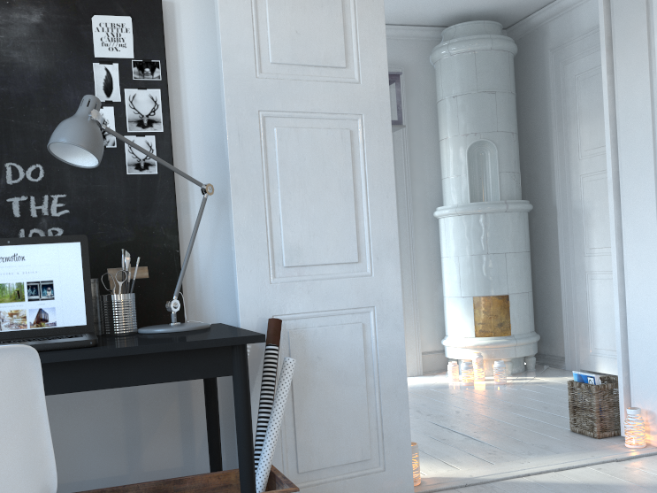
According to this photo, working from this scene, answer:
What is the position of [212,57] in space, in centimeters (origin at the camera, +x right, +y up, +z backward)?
(-42, 68, -289)

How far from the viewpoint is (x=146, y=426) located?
275 centimetres

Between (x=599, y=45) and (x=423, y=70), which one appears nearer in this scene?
(x=599, y=45)

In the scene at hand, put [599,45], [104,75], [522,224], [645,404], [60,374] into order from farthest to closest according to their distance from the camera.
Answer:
[522,224], [599,45], [645,404], [104,75], [60,374]

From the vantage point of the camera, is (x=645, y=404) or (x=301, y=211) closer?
(x=301, y=211)

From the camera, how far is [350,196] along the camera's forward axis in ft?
9.57

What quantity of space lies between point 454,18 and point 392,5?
66 cm

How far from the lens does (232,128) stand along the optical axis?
272cm

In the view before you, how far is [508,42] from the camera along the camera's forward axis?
610 centimetres

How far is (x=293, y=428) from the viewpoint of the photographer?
277 centimetres

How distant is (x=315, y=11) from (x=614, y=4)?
5.31 feet

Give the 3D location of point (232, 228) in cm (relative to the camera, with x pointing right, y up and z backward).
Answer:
(-33, 6, -271)

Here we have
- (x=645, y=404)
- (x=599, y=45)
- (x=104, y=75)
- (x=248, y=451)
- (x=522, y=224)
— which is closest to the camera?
(x=248, y=451)

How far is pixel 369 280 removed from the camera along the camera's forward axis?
2.93 metres

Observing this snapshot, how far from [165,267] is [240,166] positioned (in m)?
0.44

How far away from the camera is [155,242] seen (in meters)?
2.73

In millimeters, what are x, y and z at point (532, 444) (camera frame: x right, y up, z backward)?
(996, -966, -3769)

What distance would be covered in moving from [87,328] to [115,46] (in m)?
1.00

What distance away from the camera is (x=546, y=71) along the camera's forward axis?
6.32 meters

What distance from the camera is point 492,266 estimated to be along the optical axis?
595 cm

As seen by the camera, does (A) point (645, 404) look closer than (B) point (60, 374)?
No

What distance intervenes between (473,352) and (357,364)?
326 cm

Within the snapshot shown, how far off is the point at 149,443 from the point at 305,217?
3.21 ft
